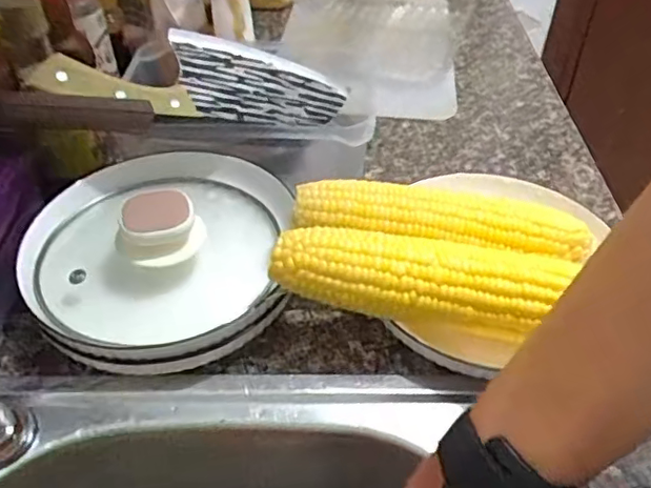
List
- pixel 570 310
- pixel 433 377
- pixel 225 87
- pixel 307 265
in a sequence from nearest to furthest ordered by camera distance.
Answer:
pixel 570 310, pixel 307 265, pixel 433 377, pixel 225 87

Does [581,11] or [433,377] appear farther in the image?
[581,11]

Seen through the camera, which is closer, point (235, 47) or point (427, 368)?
point (427, 368)

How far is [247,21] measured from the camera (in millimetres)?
609

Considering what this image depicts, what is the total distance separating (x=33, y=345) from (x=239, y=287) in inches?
5.47

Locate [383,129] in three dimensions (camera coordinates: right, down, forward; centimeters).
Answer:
(5.6, -11.0, 58.3)

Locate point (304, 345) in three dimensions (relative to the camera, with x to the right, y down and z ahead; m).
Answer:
(-0.014, 0.067, 0.399)

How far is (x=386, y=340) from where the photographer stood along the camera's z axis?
40.2cm

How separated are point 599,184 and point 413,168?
162mm

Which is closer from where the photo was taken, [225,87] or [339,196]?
[339,196]

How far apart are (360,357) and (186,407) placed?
11.2 cm

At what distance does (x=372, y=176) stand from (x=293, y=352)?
20.6 cm

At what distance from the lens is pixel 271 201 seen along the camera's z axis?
0.461 metres

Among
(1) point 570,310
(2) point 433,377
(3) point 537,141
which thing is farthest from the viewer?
(3) point 537,141

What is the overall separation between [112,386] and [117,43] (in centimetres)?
35.2

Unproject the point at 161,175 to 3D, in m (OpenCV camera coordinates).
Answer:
(-0.126, -0.053, 0.467)

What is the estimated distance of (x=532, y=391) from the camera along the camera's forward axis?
0.235 metres

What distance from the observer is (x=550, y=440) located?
23.3cm

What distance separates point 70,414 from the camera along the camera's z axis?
1.189ft

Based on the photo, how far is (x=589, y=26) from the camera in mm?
1409

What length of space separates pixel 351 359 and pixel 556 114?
0.374 meters

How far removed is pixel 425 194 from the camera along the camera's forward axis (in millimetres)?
395

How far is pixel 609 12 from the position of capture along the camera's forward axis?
4.601ft
